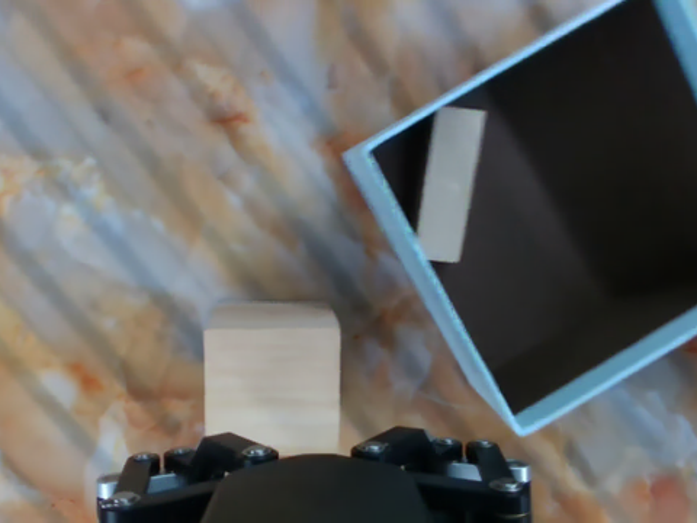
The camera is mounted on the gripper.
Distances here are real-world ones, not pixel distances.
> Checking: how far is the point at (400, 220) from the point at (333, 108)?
89 mm.
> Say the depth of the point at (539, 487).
376 mm.
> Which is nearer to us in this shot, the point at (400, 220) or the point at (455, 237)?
The point at (400, 220).
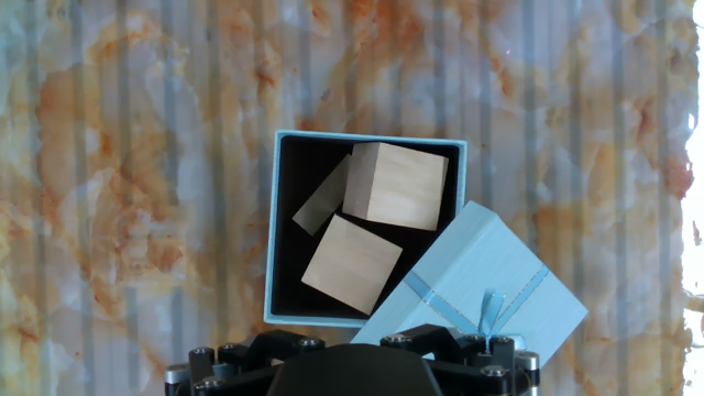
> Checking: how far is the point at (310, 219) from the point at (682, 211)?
312 mm.
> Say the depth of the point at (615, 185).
421 mm.
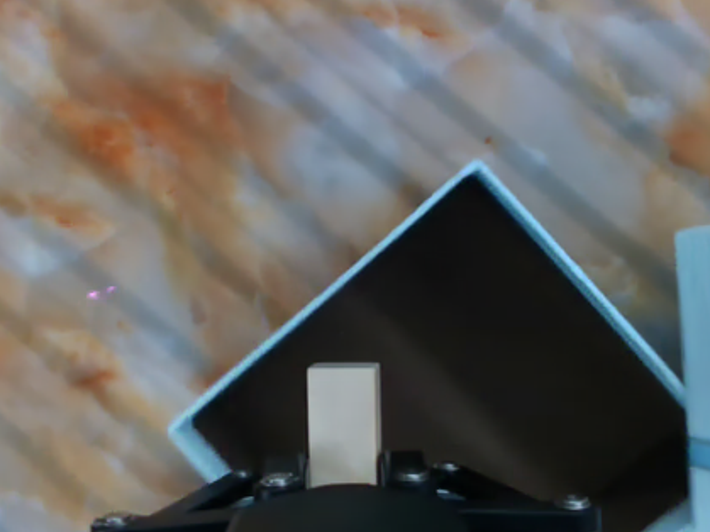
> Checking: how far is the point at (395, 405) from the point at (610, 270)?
109 mm.
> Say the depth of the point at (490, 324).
329 mm.
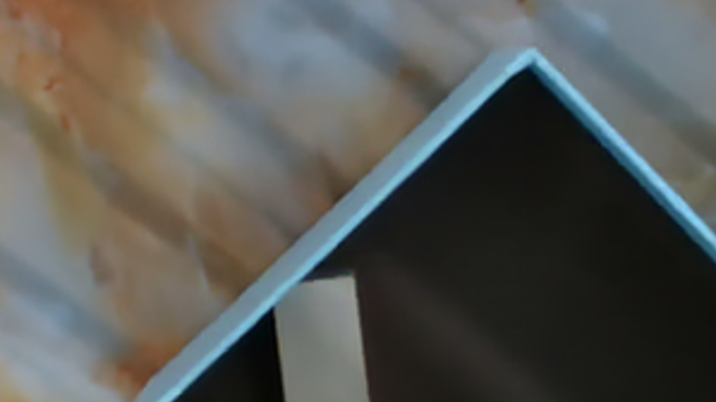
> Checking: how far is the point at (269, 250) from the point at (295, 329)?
27 mm.
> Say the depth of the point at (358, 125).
319 mm.
